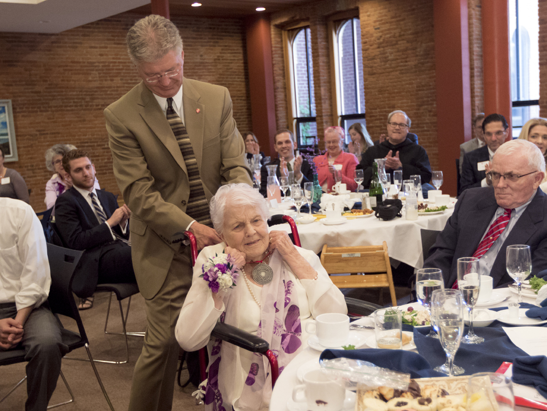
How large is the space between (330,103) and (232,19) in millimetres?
3349

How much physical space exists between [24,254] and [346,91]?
33.2 feet

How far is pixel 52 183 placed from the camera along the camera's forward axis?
19.9 ft

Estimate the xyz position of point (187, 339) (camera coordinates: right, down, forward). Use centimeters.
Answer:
(-32, 49, 191)

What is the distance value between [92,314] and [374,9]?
824cm

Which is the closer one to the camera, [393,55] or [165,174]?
[165,174]

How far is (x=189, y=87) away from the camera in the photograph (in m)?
2.47

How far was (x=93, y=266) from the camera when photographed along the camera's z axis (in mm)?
3782

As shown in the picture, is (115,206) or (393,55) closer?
(115,206)

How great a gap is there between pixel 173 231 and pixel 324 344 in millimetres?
1002

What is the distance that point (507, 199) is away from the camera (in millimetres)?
2447

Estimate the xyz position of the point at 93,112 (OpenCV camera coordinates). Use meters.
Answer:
(-3.94, -2.03, 11.43)

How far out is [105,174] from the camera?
11.6 metres

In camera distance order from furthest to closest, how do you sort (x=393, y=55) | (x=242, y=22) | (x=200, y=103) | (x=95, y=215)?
(x=242, y=22) → (x=393, y=55) → (x=95, y=215) → (x=200, y=103)

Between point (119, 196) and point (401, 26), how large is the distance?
22.6 ft

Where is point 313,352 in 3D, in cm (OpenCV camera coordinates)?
(12, 43, 152)

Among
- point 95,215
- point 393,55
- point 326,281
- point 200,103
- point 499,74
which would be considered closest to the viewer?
point 326,281

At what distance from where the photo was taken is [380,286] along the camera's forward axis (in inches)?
134

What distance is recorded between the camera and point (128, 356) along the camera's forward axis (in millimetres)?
3923

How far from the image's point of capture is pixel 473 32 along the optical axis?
357 inches

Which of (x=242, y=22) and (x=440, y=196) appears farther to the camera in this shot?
(x=242, y=22)

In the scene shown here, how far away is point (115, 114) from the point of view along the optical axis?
235cm

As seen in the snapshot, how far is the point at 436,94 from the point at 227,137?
785cm
